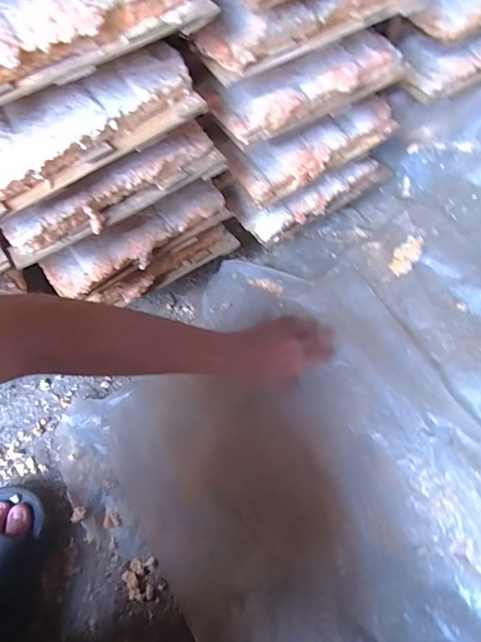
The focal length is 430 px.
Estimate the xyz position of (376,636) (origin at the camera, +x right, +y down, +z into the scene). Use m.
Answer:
(0.141, 0.326, 0.449)

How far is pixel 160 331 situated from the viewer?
0.37m

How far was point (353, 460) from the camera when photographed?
1.640ft

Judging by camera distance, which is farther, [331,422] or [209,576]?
[331,422]

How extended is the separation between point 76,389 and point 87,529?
18.1 centimetres

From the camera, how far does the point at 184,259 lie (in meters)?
0.59

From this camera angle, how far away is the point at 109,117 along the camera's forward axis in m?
0.35

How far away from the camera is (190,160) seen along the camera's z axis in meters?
0.44

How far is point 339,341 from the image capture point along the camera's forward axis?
55.0 centimetres

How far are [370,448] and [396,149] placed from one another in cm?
44.7

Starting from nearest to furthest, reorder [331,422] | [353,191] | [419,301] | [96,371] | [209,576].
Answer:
1. [96,371]
2. [209,576]
3. [331,422]
4. [419,301]
5. [353,191]

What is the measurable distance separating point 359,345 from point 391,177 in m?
0.28

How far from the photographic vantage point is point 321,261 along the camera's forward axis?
610 millimetres

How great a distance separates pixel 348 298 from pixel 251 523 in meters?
0.30

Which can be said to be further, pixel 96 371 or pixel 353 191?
pixel 353 191

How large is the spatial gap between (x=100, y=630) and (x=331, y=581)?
25.9cm

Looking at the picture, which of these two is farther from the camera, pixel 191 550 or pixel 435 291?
pixel 435 291

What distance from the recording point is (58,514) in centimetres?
53.7

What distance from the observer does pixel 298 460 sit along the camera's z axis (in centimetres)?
50.2

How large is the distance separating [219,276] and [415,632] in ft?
1.51

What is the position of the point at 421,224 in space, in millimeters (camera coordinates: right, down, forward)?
(246, -131, 588)

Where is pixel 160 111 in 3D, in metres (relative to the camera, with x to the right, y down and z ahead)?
(-0.070, -0.185, 0.383)

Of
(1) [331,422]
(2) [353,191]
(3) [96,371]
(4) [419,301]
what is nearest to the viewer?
(3) [96,371]
